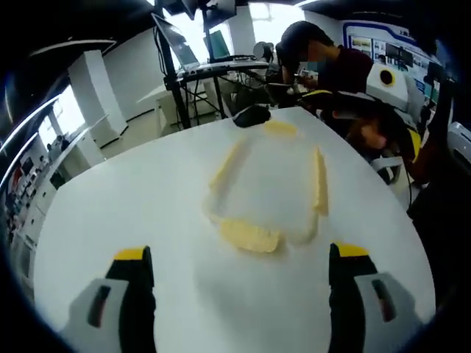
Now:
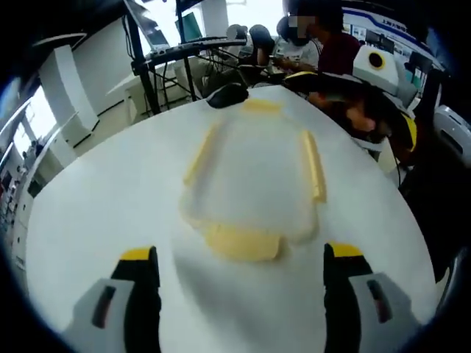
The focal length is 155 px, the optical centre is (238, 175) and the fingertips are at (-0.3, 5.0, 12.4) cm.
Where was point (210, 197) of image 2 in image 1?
[232, 199]
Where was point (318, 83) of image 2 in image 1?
[333, 101]
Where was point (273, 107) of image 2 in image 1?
[291, 127]
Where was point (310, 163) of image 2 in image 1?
[316, 177]
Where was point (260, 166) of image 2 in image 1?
[274, 178]
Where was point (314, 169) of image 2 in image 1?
[318, 182]
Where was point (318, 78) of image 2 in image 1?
[333, 96]
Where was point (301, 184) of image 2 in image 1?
[307, 194]
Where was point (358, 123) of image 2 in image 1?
[372, 141]
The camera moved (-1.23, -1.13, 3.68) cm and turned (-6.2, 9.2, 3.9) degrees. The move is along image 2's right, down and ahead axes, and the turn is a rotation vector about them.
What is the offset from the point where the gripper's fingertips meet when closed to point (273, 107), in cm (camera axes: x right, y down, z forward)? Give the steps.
In image 1: (291, 127)
Lens distortion: too large to triangulate
Estimated depth ≈ 29.2 cm
Right of the camera ≈ 7.2 cm
Down from the camera ≈ -14.1 cm
From the fingertips = (right, down, depth) - fingertips = (7.2, -14.1, 29.2) - (-0.3, 5.0, 12.4) = (7.5, -19.1, 16.8) cm
Is that point where the fingertips would close? no
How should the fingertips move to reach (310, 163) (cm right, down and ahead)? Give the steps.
In image 1: (316, 177)
Lens distortion: too large to triangulate
Estimated depth ≈ 18.2 cm
Right of the camera ≈ 9.1 cm
Down from the camera ≈ -1.5 cm
From the fingertips = (right, down, depth) - fingertips = (9.1, -1.5, 18.2) - (-0.3, 5.0, 12.4) = (9.4, -6.5, 5.8) cm
Is that point where the fingertips would close? no
